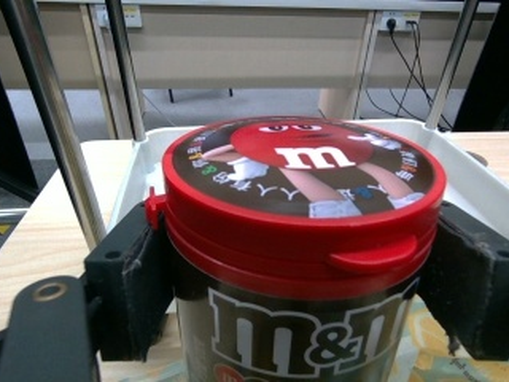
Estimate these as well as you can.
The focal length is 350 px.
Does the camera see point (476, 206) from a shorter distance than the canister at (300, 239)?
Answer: No.
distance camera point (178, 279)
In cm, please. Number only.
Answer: 7.9
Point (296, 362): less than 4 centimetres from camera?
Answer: No.
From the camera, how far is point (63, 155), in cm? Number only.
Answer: 16.5
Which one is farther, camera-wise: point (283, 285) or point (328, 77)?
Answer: point (328, 77)
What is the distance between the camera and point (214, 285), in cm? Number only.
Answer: 6.7
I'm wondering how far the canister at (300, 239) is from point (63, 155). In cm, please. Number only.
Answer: 14.9
